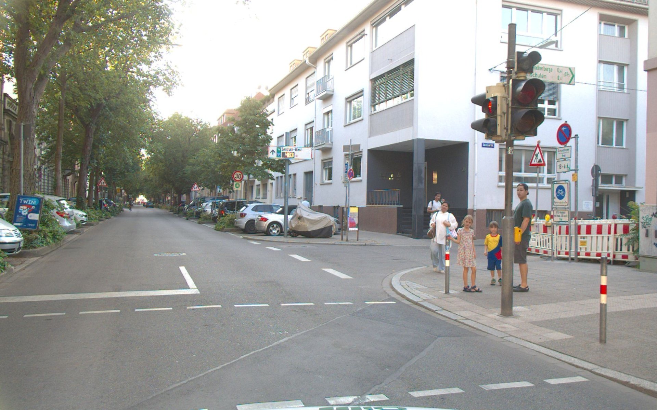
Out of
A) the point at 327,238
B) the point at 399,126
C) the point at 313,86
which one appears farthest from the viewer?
the point at 313,86

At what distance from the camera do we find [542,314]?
7776mm

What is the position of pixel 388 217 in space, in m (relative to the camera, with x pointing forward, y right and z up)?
(25.83, 2.55, -0.72)

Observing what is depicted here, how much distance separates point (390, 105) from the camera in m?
26.2

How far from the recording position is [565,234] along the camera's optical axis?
15799 millimetres

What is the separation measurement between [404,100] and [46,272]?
1724 centimetres

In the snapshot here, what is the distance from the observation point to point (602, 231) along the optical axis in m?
14.4

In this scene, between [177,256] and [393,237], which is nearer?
[177,256]

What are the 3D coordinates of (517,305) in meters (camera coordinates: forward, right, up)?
(8.35, 2.78, -1.49)

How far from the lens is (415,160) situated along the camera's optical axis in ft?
76.6

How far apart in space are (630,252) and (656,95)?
3646 mm

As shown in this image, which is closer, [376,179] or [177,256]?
[177,256]

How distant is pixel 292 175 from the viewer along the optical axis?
140 feet

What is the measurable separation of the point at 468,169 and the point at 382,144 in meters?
4.49

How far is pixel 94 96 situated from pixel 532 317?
80.4 ft

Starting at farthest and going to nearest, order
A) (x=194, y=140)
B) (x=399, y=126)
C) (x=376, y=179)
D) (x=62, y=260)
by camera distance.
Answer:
(x=194, y=140) > (x=376, y=179) > (x=399, y=126) > (x=62, y=260)

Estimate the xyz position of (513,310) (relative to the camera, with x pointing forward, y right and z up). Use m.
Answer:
(7.80, 2.53, -1.46)

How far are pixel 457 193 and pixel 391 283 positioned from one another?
49.3 ft

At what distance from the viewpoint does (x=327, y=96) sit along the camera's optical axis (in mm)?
34140

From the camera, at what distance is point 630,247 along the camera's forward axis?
13.7 m

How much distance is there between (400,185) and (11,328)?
77.6 ft

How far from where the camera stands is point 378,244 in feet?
67.1

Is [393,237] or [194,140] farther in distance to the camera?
[194,140]
